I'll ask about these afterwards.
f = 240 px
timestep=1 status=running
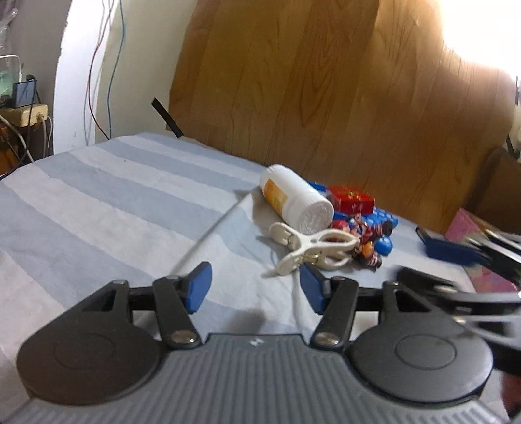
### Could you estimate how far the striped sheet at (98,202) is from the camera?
I'd estimate 22.3 centimetres.

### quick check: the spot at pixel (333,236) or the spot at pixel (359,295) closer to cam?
I'd say the spot at pixel (359,295).

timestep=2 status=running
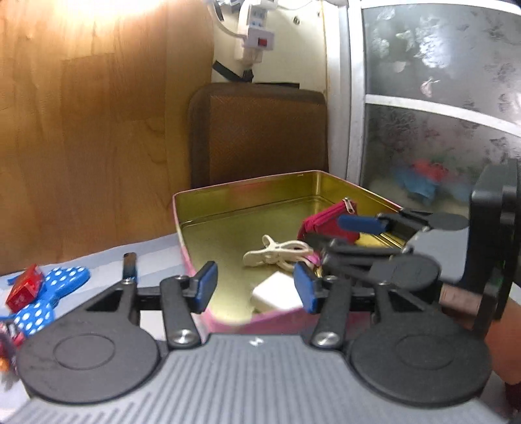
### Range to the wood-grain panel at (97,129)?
Maybe 31.5 centimetres.

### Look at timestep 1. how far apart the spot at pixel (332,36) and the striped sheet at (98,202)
44.3 centimetres or so.

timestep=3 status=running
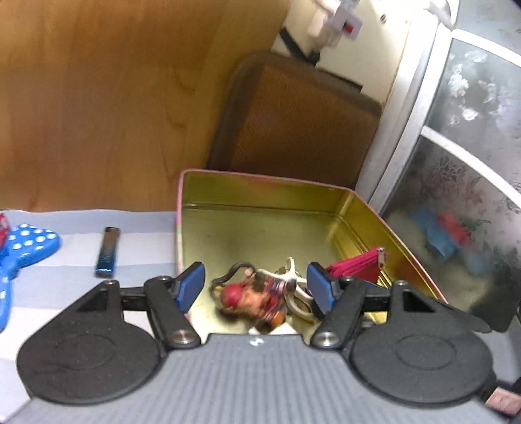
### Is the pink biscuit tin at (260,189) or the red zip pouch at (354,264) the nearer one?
Going with the red zip pouch.

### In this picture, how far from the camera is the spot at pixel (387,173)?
Close to 54.4 centimetres.

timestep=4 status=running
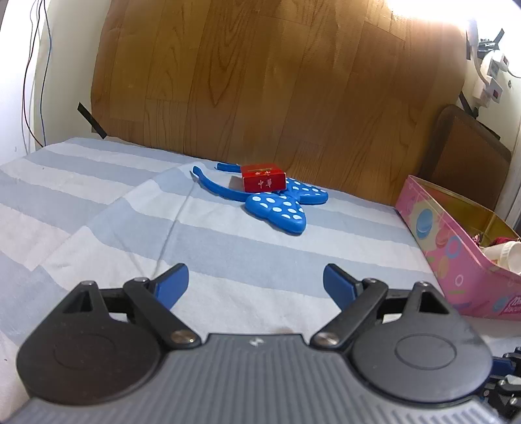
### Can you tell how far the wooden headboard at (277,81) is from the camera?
It's 36.9 centimetres away.

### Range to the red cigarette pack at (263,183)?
Depth: 30.8 centimetres.

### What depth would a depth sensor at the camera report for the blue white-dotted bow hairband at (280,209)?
It's 27.9 centimetres away.

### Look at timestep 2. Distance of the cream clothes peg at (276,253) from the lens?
Estimated at 30.9 centimetres.

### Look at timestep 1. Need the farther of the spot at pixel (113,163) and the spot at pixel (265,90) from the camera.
The spot at pixel (265,90), it's more distant.

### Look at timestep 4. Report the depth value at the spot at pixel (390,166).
Approximately 44.0 centimetres.

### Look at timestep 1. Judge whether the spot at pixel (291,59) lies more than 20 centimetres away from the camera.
yes

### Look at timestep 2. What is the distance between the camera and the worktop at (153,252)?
It's about 37.3 centimetres away.

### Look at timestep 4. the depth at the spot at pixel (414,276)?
It's roughly 23.1 centimetres from the lens.

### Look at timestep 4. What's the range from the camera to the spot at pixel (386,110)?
Its depth is about 38.2 centimetres.

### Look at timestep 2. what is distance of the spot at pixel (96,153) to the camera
It's about 33.0 centimetres away.

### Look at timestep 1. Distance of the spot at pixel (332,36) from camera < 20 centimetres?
no

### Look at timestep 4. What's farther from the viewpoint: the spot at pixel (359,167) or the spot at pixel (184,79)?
The spot at pixel (359,167) sits farther back.

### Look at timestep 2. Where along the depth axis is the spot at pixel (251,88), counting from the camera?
I'd say 43.7 centimetres.

